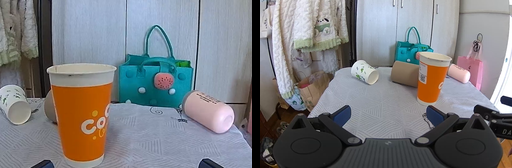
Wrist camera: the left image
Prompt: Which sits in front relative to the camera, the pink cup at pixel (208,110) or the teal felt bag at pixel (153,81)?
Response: The pink cup sits closer.

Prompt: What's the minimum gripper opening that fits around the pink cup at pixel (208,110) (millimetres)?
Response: 59 mm, roughly.

